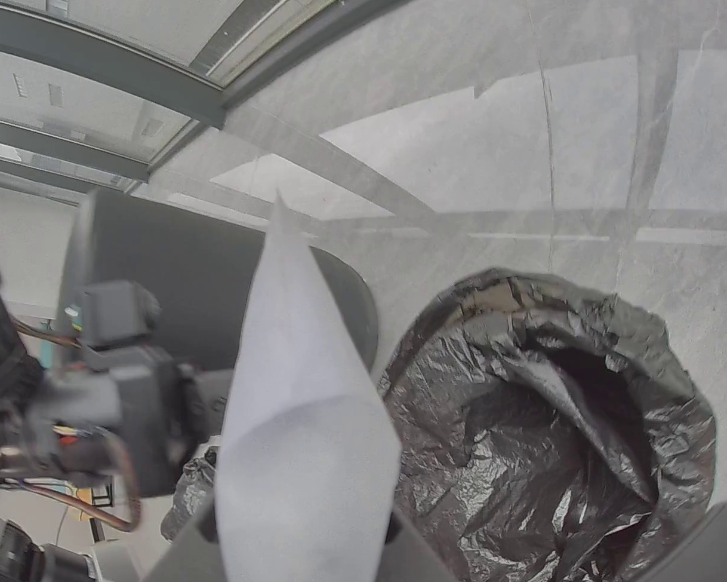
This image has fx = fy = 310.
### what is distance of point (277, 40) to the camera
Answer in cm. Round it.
79 cm

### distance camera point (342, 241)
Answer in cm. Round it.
61 cm

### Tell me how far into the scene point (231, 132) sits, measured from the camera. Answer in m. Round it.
1.04 m

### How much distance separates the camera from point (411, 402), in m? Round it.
0.22 m

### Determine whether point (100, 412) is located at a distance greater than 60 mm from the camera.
yes

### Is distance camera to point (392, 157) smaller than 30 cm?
no

